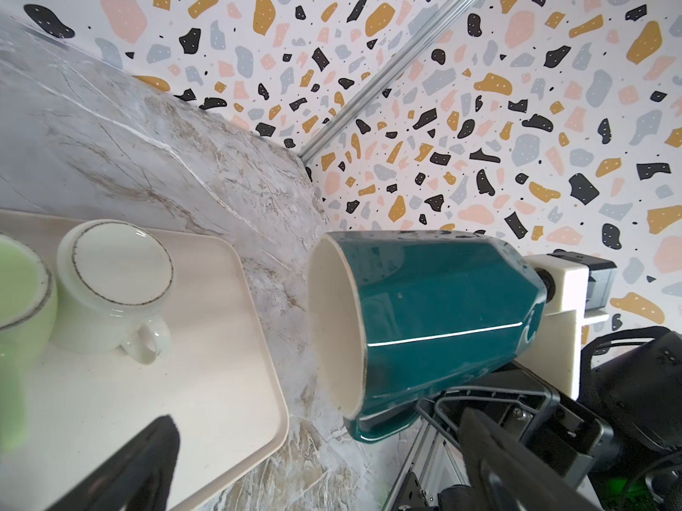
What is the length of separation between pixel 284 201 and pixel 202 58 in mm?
274

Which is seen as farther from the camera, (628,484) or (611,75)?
(611,75)

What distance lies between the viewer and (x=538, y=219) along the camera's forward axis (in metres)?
0.638

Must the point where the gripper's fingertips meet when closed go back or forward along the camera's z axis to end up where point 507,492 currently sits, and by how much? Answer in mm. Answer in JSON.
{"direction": "back", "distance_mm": 19}

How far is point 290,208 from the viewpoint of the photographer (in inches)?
24.80

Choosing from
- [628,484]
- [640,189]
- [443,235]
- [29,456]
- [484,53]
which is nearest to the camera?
[443,235]

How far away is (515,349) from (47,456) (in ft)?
0.996

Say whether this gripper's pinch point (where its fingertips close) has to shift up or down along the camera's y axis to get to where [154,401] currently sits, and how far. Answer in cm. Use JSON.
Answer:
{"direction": "down", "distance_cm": 7.4}

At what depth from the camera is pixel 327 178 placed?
2.756ft

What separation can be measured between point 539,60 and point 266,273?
682mm

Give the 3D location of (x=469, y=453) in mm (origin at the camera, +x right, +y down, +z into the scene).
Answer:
(39, 57, 90)

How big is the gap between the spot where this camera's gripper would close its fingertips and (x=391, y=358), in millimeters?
34

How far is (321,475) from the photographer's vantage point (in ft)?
1.201

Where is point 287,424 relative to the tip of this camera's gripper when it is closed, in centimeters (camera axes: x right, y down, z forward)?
(-6.0, 14.3, 25.1)

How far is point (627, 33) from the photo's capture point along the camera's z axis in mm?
578

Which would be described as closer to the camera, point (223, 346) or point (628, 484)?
point (628, 484)

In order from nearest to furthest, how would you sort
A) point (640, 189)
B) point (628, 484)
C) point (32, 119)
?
point (628, 484)
point (32, 119)
point (640, 189)

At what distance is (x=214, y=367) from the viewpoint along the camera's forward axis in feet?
1.034

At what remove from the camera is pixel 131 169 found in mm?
350

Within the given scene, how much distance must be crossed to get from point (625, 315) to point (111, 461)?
0.792 metres

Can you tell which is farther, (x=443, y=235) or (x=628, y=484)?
(x=628, y=484)

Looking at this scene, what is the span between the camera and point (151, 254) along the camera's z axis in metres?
0.232

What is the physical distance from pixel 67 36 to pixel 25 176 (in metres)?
0.253

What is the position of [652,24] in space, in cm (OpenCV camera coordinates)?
(54.6, -38.2, 56.5)

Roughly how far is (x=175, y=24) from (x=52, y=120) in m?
0.240

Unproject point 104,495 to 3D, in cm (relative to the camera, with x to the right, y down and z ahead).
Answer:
(-5.3, 5.0, 5.8)

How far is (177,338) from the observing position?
29.5 centimetres
